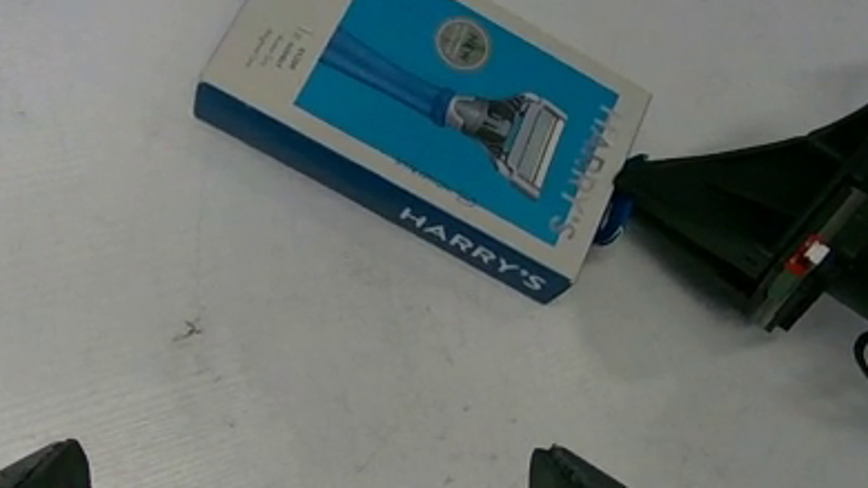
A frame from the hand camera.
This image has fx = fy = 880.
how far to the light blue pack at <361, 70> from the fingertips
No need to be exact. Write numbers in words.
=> twenty-eight centimetres
